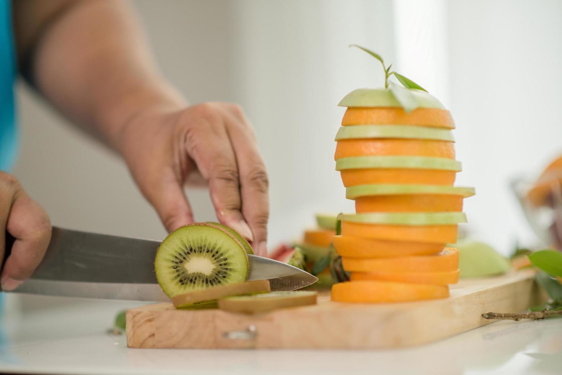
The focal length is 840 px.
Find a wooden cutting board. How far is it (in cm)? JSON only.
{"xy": [334, 320], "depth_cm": 44.1}
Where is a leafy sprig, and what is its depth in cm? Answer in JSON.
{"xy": [390, 73], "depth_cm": 48.9}
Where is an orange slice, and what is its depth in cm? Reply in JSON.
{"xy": [394, 148], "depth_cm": 47.3}
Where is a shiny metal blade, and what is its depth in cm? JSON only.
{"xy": [126, 269], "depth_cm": 55.6}
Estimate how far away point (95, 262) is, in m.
0.561
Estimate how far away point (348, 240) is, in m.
0.480
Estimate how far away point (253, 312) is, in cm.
45.7
